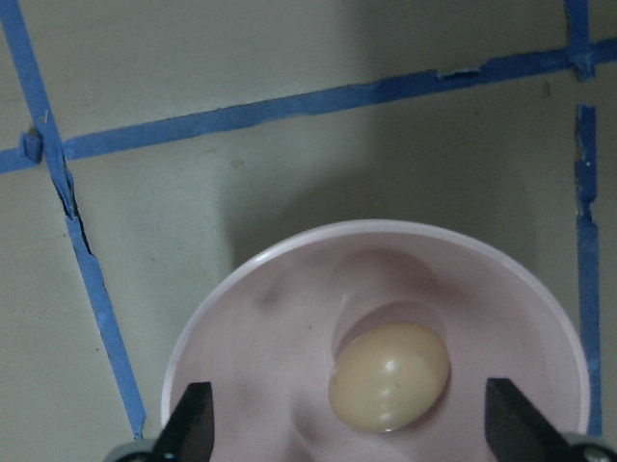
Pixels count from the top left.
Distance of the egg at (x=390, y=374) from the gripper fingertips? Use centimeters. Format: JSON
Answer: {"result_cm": 3.7}
